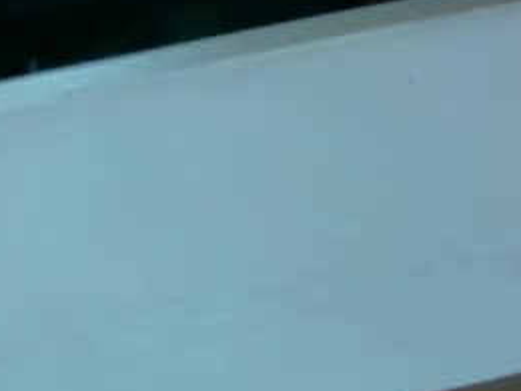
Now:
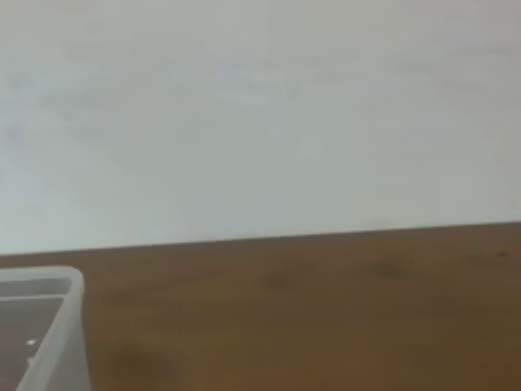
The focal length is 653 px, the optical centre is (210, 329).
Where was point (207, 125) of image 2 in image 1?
[97, 367]
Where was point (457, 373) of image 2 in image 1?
out of view
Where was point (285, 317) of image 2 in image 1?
out of view
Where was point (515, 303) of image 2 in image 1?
out of view
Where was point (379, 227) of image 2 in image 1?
out of view
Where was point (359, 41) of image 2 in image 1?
[218, 281]
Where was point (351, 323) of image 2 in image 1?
out of view
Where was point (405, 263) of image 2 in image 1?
out of view
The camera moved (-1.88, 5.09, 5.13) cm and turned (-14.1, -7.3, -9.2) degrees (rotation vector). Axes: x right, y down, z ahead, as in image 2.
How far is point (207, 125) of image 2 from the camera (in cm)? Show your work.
Same point in image 1: (97, 367)
Lens distortion: small
Without the rotation = (97, 367) rotated by (14.1, 7.3, 9.2) degrees = (188, 194)
Parallax in y = 194 - 125 = 69 px
Pixels from centre = 194 - 329 = -135 px
Depth = (focal length * move down - pixels from centre * move ahead) / parallax = (653 * 5.09 - (-135) * 5.13) / 69 = (3323.77 - (-692.55)) / 69 = 4016.32 / 69 = 58.2 cm
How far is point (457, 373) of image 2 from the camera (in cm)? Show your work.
Same point in image 1: out of view, so can't triangulate
Estimated depth ~ 40.9 cm
